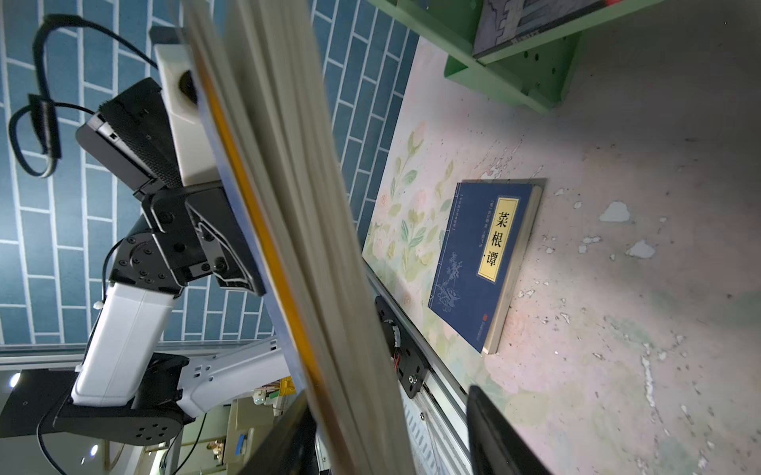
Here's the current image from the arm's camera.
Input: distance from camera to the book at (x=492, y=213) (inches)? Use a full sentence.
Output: In this image, the depth of the book at (x=492, y=213) is roughly 13.0 inches.
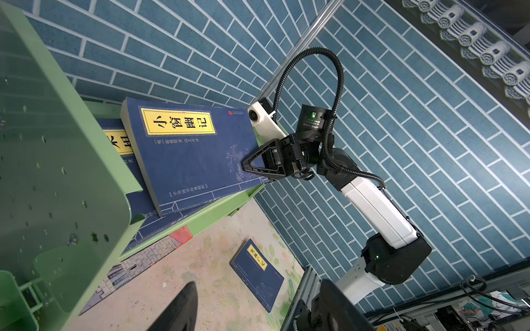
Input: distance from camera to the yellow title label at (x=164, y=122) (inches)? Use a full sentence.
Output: In this image, the depth of the yellow title label at (x=164, y=122) is roughly 8.5 inches.
